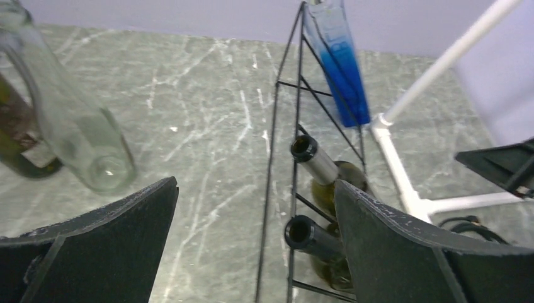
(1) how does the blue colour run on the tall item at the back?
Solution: fades from deep blue to clear/pale
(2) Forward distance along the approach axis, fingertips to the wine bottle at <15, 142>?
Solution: ~14.3 cm
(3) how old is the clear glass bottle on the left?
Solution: can't tell from a photo
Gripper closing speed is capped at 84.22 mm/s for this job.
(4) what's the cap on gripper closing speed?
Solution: The gripper closing speed is capped at 84.22 mm/s.
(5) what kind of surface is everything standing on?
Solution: a grey, marble-look surface
